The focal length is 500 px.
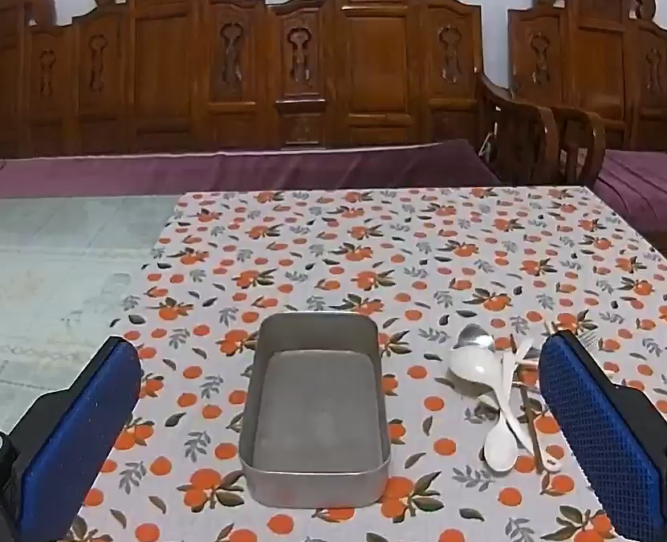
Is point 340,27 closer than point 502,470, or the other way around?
point 502,470

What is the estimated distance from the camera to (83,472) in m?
0.084

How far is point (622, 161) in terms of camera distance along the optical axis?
1.361 metres

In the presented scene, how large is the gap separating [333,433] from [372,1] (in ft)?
4.531

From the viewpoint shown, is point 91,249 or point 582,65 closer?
point 91,249

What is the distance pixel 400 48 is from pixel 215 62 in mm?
598

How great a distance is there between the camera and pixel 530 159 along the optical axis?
109.7 centimetres

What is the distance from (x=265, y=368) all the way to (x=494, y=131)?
1108mm

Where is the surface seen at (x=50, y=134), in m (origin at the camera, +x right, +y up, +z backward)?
(-1.017, 0.453, -1.505)

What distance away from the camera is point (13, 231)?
2.656 feet

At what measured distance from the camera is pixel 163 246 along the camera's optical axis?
2.498ft

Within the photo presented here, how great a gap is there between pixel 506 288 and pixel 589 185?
57.7 centimetres

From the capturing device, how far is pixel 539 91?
1.484 meters

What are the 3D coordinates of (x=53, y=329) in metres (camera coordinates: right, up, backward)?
(-0.369, -0.089, -0.579)

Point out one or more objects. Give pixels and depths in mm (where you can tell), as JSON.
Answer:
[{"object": "empty rectangular metal tray", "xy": [317, 481], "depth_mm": 362}, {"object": "glass-topped table", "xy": [20, 296]}, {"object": "carved wooden sofa", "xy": [261, 103], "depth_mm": 1488}, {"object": "orange-patterned tablecloth", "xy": [421, 264], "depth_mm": 713}]

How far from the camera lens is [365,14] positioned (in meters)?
1.409

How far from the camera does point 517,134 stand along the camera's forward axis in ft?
3.812
